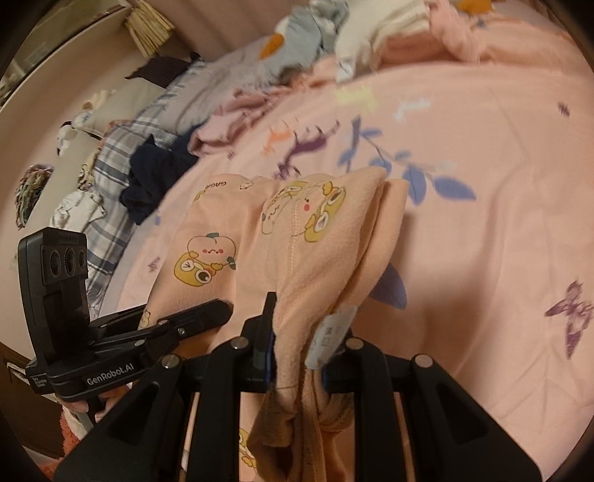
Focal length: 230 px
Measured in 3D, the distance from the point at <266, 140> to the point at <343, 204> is 12.4 inches.
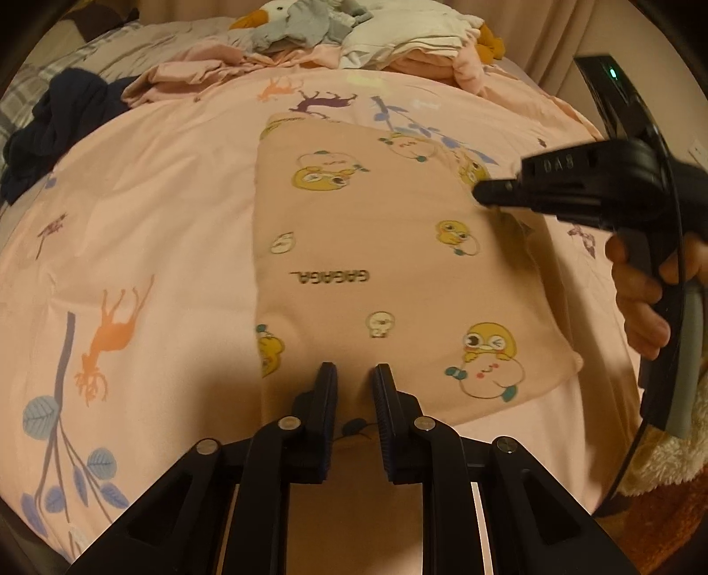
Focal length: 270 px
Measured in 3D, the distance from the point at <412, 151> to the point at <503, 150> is 8.6 inches.
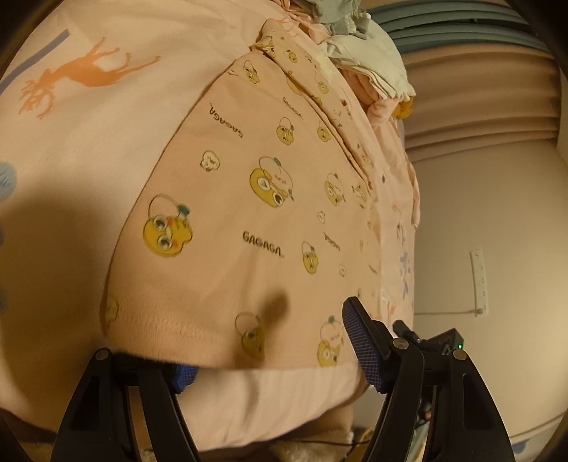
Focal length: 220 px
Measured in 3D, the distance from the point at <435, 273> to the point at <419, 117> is 42.5 inches.
